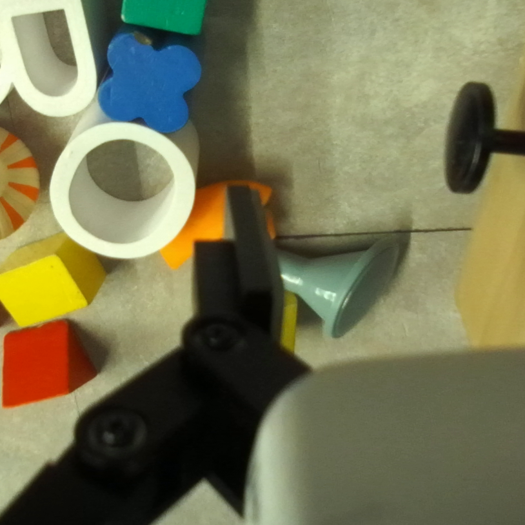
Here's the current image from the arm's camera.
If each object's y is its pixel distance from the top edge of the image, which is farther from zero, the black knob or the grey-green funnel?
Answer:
the grey-green funnel
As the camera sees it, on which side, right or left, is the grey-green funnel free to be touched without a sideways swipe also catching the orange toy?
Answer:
right
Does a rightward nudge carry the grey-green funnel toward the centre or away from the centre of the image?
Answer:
away from the centre
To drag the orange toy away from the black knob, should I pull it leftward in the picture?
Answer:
yes
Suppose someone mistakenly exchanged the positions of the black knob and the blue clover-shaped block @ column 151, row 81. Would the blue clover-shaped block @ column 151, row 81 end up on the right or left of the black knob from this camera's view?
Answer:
right
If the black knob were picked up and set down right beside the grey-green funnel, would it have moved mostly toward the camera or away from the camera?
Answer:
away from the camera
